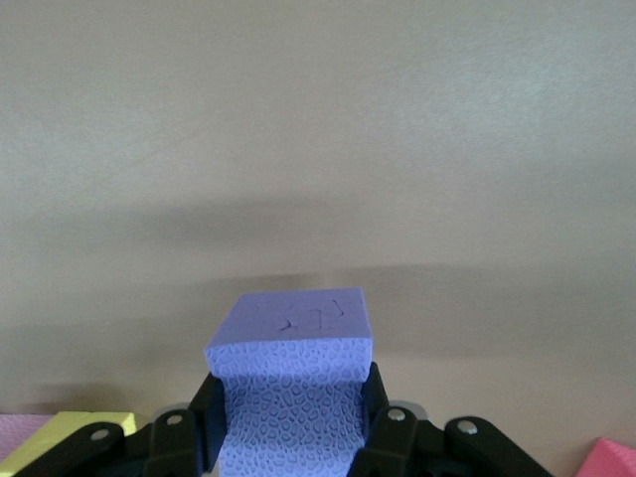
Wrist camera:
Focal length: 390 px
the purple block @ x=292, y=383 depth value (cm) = 14
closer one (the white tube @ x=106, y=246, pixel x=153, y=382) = Not visible.
